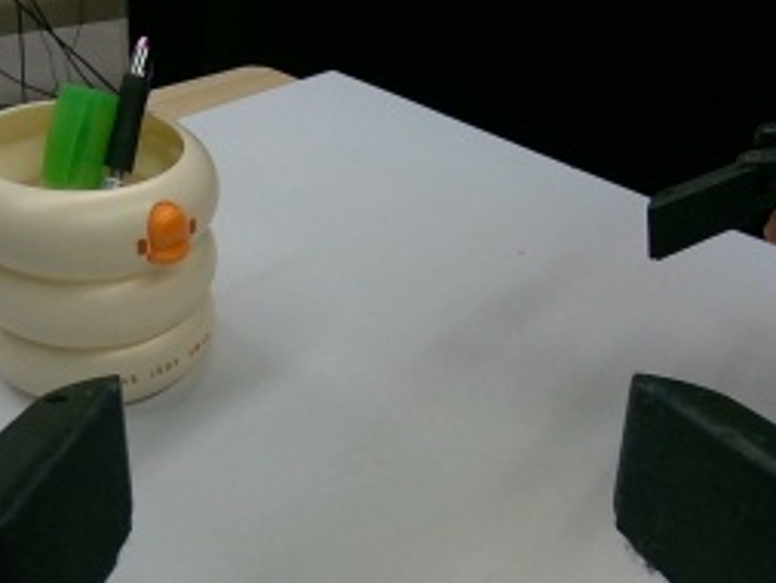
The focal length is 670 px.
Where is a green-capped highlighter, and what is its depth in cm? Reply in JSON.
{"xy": [81, 127], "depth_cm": 26.0}
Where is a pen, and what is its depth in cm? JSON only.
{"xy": [133, 87], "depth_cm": 26.4}
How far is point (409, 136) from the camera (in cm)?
54.4
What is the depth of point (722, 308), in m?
0.400
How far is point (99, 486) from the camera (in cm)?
8.3
